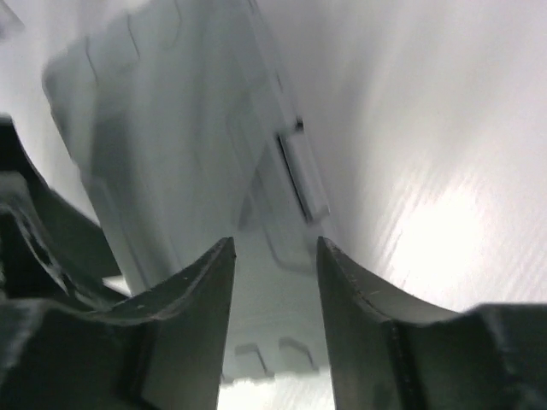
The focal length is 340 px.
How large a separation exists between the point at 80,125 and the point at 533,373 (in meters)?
0.20

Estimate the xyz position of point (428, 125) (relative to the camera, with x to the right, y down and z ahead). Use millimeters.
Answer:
(81, -42, 177)

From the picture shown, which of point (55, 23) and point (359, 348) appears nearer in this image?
point (359, 348)

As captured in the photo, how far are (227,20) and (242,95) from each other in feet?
0.10

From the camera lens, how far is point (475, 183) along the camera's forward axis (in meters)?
0.18

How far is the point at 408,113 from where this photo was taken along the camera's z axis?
179mm

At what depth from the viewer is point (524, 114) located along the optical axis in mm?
165

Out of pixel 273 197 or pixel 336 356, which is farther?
pixel 273 197

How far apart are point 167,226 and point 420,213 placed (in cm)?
13.9

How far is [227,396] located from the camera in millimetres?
244

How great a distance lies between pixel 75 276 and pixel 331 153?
0.458ft

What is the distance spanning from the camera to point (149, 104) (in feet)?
0.53

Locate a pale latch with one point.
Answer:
(300, 175)

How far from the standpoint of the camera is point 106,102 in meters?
0.17

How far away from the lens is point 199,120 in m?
0.16

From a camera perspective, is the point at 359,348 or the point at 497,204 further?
the point at 497,204

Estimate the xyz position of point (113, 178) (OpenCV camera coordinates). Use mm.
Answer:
(-84, -13, 174)

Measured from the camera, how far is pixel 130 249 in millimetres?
183
